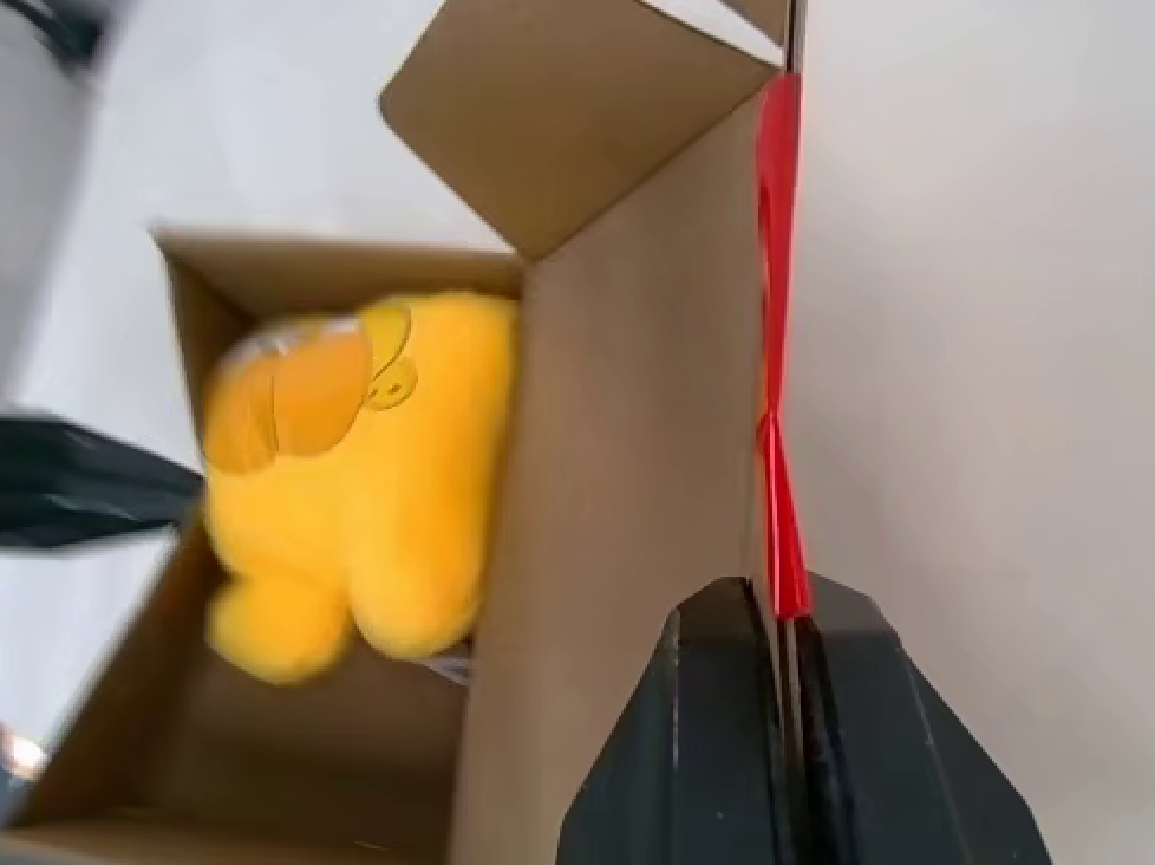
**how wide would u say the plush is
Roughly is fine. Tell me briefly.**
That'd be about 67mm.

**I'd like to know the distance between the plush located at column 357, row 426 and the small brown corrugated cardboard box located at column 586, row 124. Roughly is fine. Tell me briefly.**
They're about 82mm apart.

